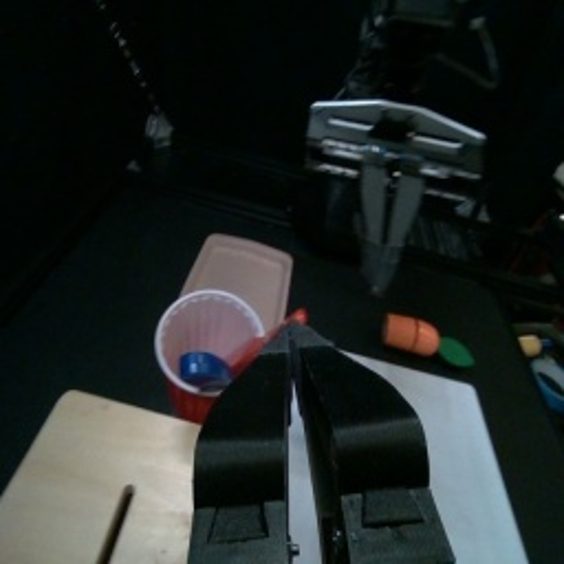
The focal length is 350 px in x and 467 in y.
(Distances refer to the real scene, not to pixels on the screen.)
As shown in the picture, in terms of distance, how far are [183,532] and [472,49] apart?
0.763m

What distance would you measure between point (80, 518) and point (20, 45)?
16.15 inches

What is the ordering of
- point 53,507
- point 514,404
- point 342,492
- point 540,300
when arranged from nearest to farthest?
point 342,492
point 53,507
point 514,404
point 540,300

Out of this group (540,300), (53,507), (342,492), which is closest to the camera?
(342,492)

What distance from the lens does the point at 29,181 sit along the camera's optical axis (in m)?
0.437

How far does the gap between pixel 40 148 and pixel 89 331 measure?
0.637ft

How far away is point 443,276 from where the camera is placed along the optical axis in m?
0.619

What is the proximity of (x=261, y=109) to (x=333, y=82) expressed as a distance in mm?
157

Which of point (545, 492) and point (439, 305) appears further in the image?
point (439, 305)

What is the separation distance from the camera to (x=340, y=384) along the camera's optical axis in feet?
0.298

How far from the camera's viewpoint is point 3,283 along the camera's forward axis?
0.421m

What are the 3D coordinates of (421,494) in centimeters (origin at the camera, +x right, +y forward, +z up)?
(2.9, 7.0, -3.3)

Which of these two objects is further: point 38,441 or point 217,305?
point 217,305

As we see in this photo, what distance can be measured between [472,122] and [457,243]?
0.200 m

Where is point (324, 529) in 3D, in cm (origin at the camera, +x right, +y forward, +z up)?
(1.2, 9.9, -5.4)

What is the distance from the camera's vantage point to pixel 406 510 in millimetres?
68

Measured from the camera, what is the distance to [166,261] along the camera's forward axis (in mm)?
528

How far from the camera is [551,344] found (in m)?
0.794

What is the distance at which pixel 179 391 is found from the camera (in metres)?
0.280

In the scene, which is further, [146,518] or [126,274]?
[126,274]

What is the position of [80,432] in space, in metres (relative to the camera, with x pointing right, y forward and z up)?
(-0.139, 0.234, -0.078)

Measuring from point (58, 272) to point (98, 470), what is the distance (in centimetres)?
33.9

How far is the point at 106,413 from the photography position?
246 millimetres
